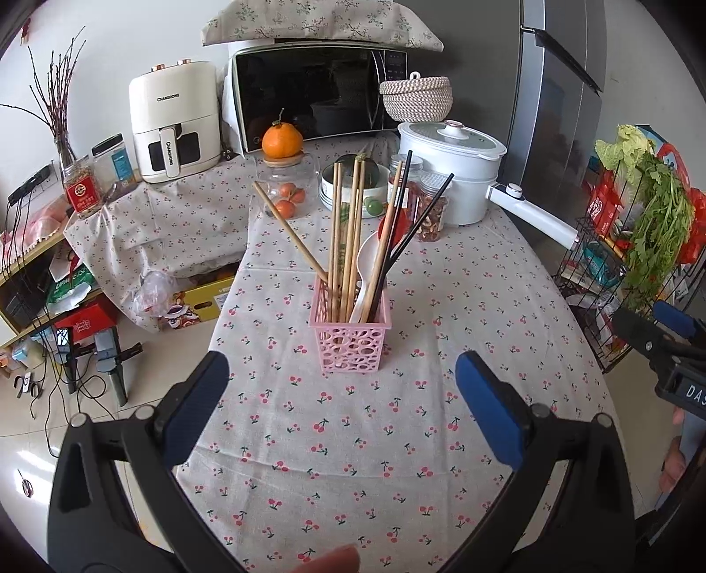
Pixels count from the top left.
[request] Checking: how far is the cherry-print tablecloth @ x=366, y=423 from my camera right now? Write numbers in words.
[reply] Twenty-seven centimetres
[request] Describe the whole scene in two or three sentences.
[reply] The view is of a home kitchen or dining area, with a table covered in a white cloth printed with small red cherries and a pink holder of chopsticks standing on it. Behind it are a microwave, a cream-coloured appliance, a white pot with a long handle, glass jars and a tall grey fridge. A wire rack with leafy greens and red packages is on the right, and cables and various items sit on the shelves and floor to the left.
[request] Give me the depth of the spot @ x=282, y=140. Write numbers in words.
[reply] Forty-six centimetres
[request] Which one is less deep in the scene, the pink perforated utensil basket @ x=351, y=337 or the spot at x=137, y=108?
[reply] The pink perforated utensil basket @ x=351, y=337
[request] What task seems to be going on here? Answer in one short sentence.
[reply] Someone seems to be using hand-held grippers to handle or sort chopsticks and a spoon in a pink holder.
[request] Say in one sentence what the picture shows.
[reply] A pink perforated holder full of chopsticks and a white spoon stands on a cloth-covered table, with open gripper jaws in front of it and kitchen items behind.
